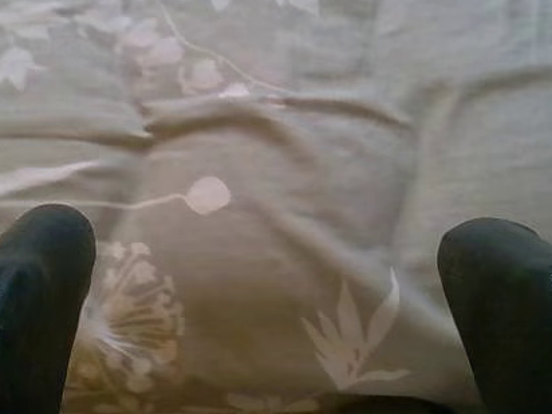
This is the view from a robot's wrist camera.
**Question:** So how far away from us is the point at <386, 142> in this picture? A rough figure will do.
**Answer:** 28 cm

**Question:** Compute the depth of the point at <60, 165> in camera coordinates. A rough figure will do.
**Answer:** 27 cm

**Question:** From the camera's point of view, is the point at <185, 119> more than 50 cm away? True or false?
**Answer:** false

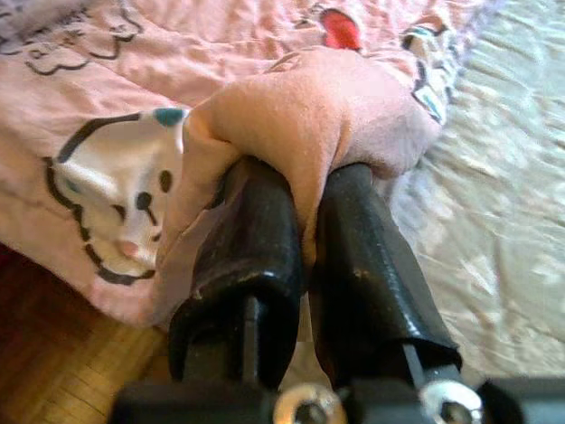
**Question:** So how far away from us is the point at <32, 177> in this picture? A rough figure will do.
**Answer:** 36 cm

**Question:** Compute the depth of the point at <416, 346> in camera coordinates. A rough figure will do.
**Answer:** 7 cm

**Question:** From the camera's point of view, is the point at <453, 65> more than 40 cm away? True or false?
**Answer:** true

